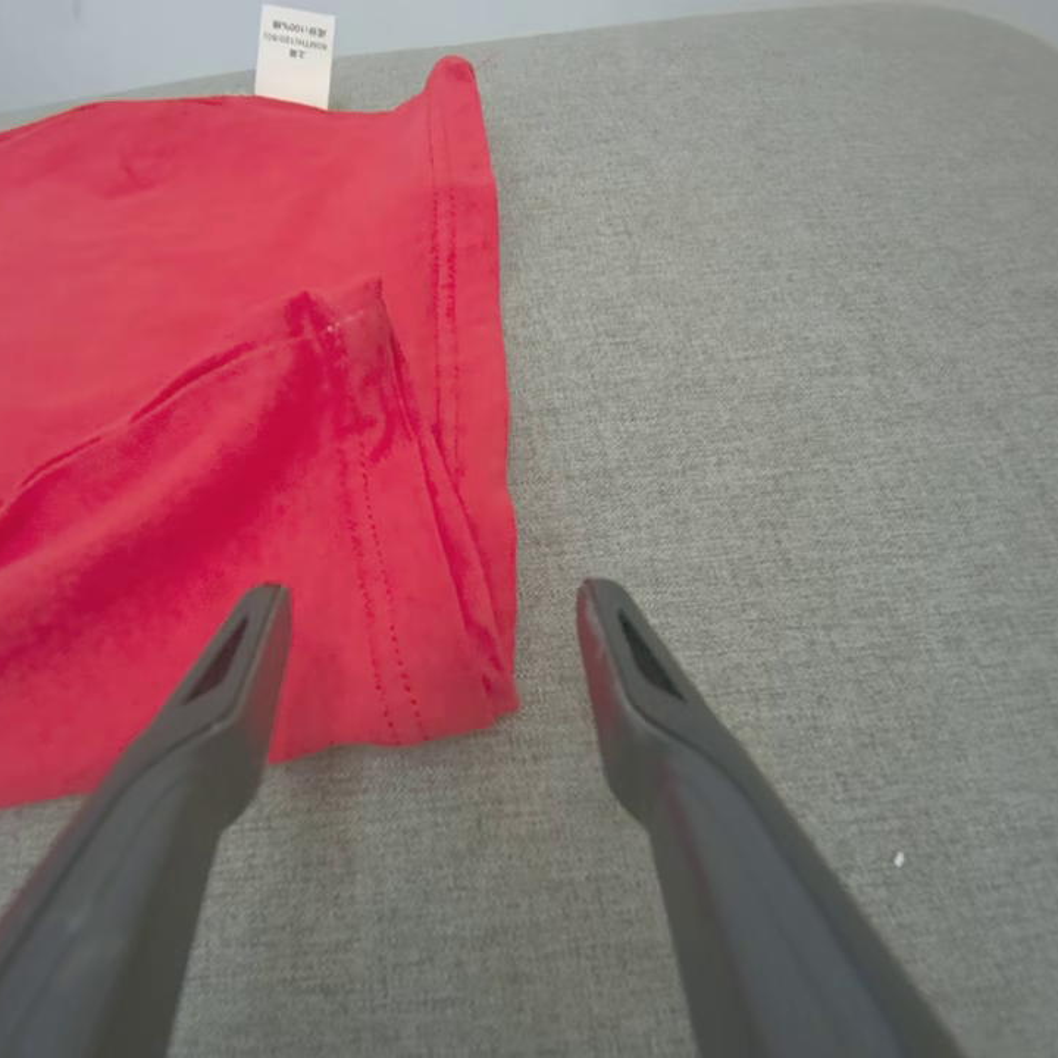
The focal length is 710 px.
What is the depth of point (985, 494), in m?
0.152
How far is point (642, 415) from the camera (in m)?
0.166
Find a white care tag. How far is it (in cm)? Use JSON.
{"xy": [303, 56], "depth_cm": 25.2}
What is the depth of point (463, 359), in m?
0.175
